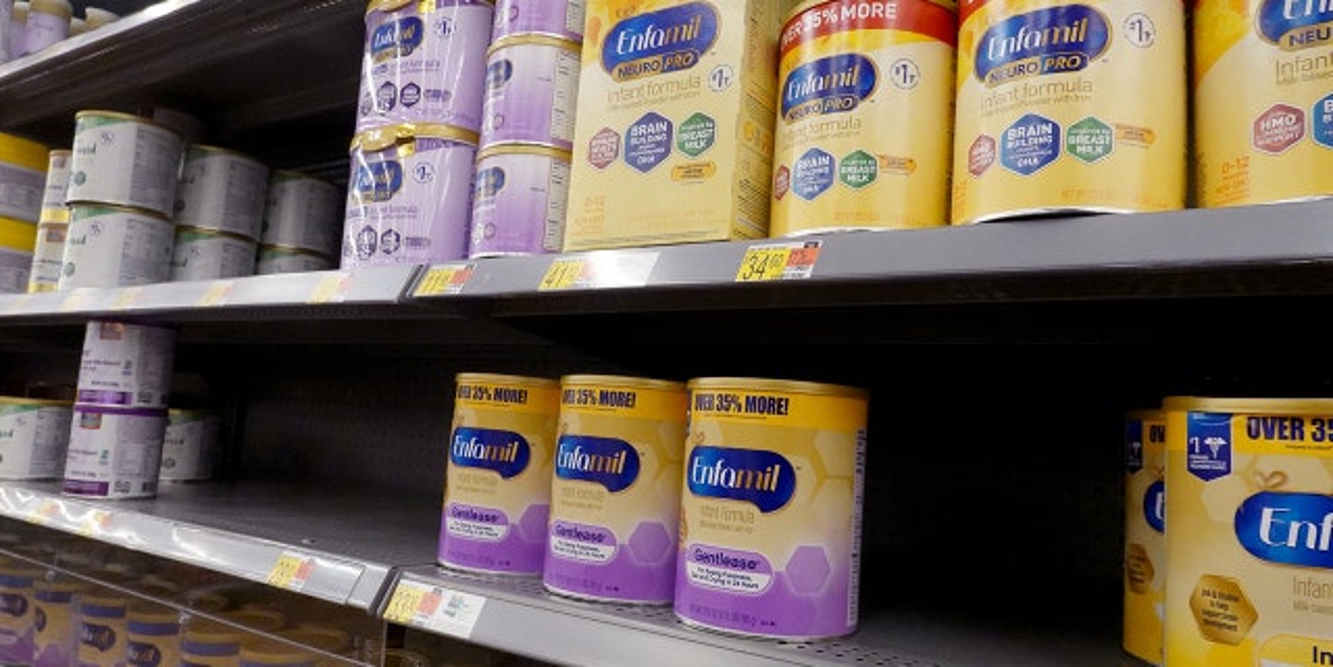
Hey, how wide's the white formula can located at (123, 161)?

Close to 4.4 in.

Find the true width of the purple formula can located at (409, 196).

Looks like 4.2 in.

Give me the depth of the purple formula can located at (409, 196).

35.2 in from the camera.

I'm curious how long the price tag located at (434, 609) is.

My estimate is 2.5 in.

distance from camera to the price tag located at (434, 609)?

That's 30.2 in.

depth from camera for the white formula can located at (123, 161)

Estimated at 46.5 in.

